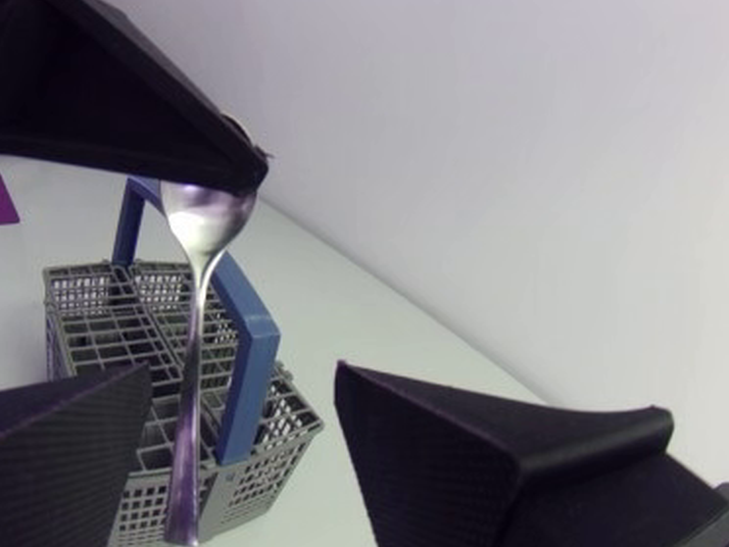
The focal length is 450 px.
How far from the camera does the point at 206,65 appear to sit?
1080 millimetres

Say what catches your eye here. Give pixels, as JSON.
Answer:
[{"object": "spoon", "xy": [208, 222]}]

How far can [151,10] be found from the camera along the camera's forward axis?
4.016 feet

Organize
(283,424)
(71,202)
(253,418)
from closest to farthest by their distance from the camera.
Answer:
(253,418) < (283,424) < (71,202)

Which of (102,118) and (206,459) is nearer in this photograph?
(102,118)

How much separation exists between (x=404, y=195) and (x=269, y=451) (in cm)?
62.6

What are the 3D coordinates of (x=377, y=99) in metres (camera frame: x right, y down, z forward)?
(0.036, -0.327, 0.804)

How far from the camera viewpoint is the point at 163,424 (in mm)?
223

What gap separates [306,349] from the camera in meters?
0.560

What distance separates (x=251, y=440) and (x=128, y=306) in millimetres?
154

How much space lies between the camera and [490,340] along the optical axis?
74.2 cm

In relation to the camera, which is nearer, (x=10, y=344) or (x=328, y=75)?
(x=10, y=344)

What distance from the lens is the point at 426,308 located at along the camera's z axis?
81.0 cm

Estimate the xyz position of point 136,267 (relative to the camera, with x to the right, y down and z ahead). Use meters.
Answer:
(-0.196, -0.004, 0.349)

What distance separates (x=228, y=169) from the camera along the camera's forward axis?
0.310 ft

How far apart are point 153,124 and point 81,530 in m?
0.088

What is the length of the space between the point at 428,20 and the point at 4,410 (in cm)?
83.8

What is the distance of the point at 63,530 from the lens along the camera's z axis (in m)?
0.058
